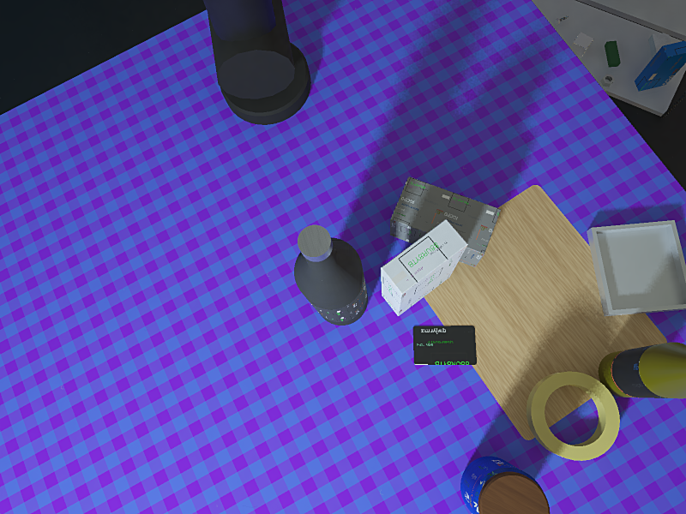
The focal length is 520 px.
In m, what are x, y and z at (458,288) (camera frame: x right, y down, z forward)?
(0.165, 0.045, 0.740)

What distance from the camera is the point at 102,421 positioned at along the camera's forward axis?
732 millimetres

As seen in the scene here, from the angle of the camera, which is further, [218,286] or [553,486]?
[218,286]

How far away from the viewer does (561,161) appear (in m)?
0.776

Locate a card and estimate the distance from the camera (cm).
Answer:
(444, 345), 72.0 cm

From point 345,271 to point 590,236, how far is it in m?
0.406

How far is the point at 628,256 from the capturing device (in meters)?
0.729

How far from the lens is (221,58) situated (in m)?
0.687

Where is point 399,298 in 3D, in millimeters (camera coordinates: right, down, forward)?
(66, 49, 611)

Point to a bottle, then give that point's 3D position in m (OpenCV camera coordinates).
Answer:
[330,276], at (-0.013, 0.019, 0.521)

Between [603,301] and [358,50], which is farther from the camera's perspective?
[358,50]

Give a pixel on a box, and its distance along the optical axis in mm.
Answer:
(438, 206), 695 mm

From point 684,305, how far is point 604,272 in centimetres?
10.5

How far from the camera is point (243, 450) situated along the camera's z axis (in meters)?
0.707

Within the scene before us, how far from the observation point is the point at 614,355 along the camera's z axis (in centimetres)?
66.8

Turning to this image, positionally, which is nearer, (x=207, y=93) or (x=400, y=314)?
(x=400, y=314)

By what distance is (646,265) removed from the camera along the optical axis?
724 millimetres

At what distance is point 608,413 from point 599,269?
0.191 meters

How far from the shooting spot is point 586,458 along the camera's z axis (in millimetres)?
648

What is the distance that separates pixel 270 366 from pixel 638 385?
46.4 centimetres
